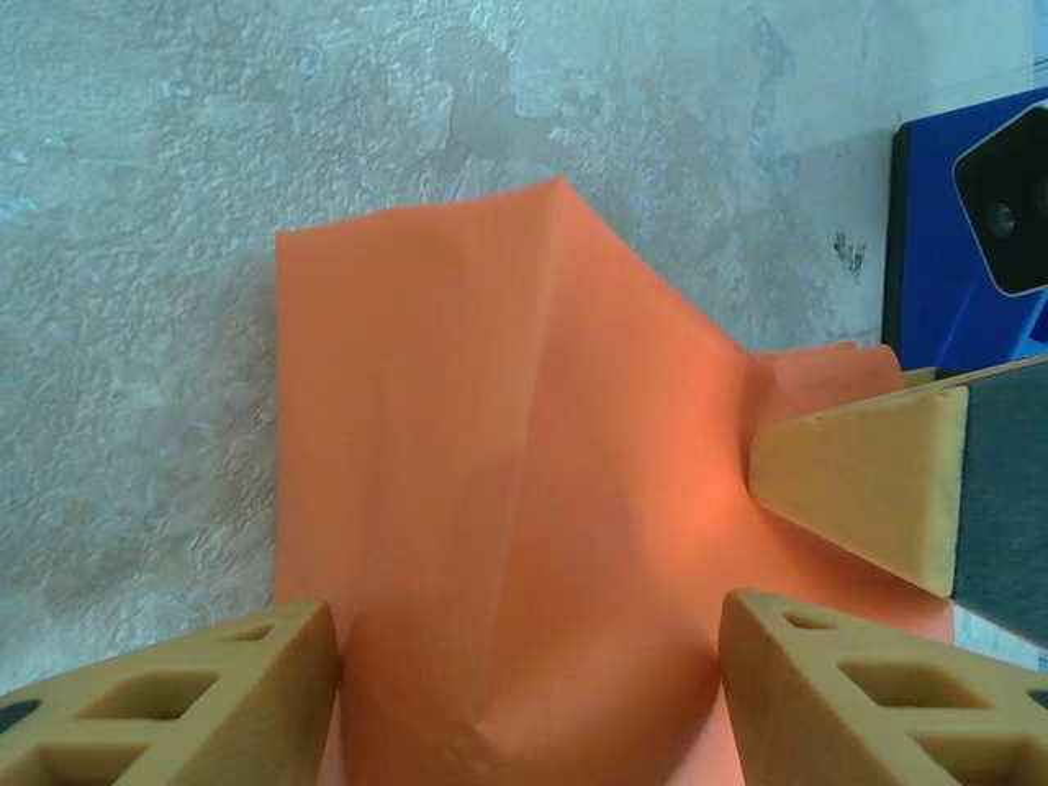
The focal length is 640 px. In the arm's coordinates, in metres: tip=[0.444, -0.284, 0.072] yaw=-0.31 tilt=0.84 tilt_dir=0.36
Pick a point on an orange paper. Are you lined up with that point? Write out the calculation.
Orange paper: pixel (467, 555)
Going straight down, the gripper lands at: (361, 558)
Offset right in the image ~ -0.003 m
Offset up in the image ~ 0.009 m
Image right, in the arm's axes = (cos(yaw), sin(yaw)) = (cos(-0.31), sin(-0.31)) = (0.952, -0.305)
Image up, in the arm's axes = (-sin(yaw), cos(yaw)) = (0.305, 0.952)
Move = offset right * image right + offset up * image up = -0.003 * (0.952, -0.305) + 0.009 * (0.305, 0.952) = (0.000, 0.009) m
Target = tip + move = (0.444, -0.284) + (0.000, 0.009) = (0.444, -0.275) m
Length of the move = sqrt(0.000**2 + 0.009**2) = 0.009 m
Lined up (within 0.02 m)? 0.009 < 0.02, so yes
